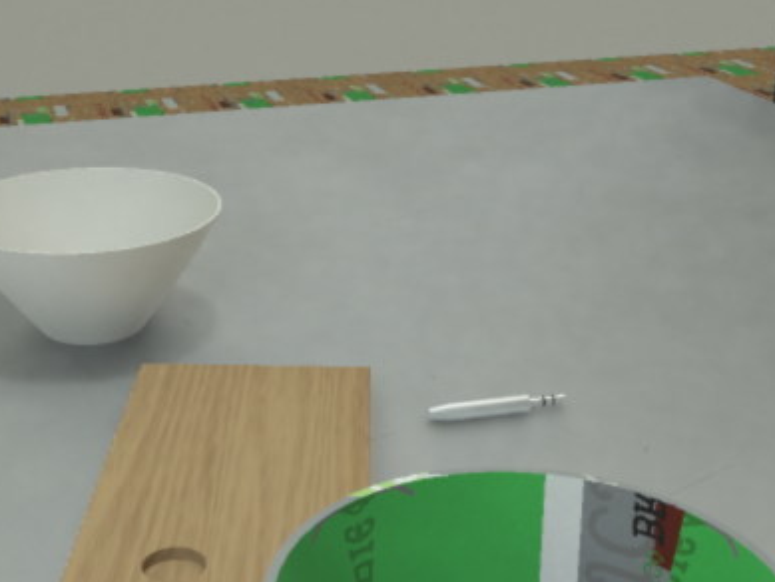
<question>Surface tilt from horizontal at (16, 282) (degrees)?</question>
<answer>57°</answer>
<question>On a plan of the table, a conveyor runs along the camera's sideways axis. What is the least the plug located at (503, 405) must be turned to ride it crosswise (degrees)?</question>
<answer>73°</answer>
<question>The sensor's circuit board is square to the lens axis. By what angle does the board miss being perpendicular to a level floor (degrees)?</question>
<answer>22°</answer>
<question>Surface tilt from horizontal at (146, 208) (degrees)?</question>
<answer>58°</answer>
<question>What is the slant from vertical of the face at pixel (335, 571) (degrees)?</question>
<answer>10°</answer>
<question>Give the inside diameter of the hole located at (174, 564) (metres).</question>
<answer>0.02 meters</answer>
